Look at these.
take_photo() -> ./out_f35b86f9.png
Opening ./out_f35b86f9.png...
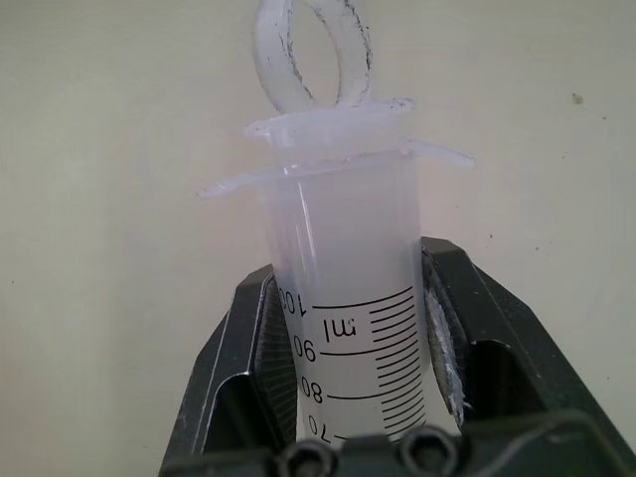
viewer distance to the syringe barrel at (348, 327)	7.7 cm
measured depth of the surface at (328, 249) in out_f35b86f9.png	7.4 cm
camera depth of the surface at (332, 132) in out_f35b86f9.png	7.2 cm
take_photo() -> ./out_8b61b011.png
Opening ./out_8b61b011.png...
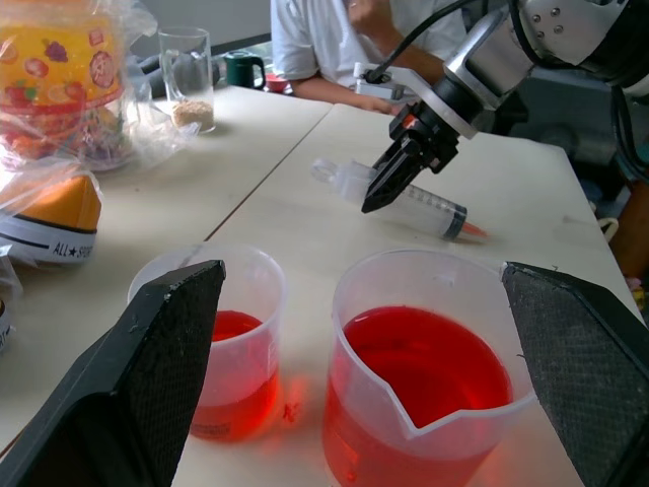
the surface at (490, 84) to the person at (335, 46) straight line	73.9 cm
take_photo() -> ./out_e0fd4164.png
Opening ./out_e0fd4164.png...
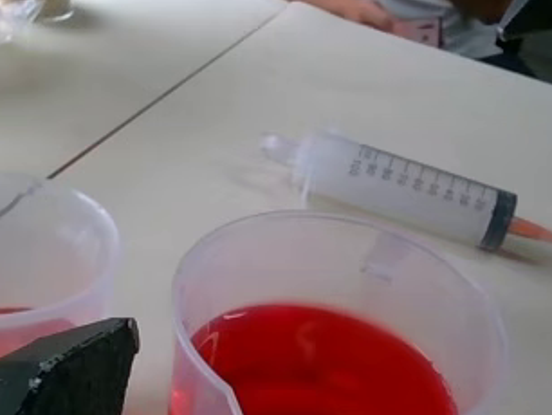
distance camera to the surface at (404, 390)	22.5 cm
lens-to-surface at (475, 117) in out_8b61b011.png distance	33.0 cm
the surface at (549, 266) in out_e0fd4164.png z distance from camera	41.8 cm
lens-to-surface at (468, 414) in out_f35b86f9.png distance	6.5 cm
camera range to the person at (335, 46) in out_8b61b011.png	95.2 cm
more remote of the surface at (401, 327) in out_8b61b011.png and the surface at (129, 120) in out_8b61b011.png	the surface at (129, 120) in out_8b61b011.png
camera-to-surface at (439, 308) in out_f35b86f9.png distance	7.2 cm
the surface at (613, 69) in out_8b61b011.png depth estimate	27.8 cm
